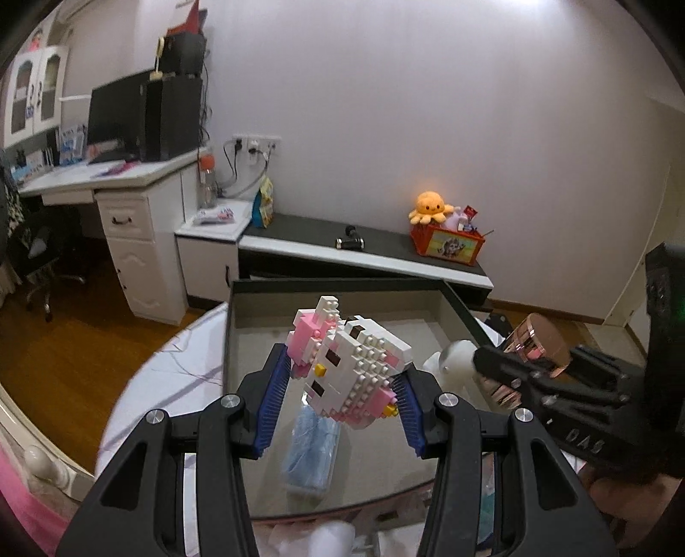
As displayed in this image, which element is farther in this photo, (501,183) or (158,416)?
(501,183)

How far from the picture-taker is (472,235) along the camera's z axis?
45.65 inches

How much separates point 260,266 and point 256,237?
0.422 feet

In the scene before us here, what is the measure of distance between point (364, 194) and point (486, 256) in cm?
85.5

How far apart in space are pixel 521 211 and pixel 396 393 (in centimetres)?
164.7

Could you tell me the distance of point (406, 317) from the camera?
0.354 metres

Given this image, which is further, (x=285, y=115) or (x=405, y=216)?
(x=405, y=216)

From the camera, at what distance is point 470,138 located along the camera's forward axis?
1.048 m

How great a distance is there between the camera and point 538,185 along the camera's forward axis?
1139 millimetres

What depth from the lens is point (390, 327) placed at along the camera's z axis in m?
0.337

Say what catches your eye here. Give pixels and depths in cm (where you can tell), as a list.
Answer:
- clear blue case [311, 450]
- white figurine [450, 364]: 22.8 cm
- pink-and-white block cat [349, 369]: 9.2 cm
- open box [460, 309]: 31.5 cm

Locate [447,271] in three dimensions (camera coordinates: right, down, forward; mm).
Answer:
(508, -49, 1133)

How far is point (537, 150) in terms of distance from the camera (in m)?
1.018

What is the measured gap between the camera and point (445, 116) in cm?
100.1

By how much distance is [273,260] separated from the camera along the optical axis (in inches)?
41.74

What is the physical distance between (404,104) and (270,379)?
1.281 meters

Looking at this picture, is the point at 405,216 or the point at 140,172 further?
the point at 405,216

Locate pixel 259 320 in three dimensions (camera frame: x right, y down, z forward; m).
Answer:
(-0.091, 0.045, 0.301)
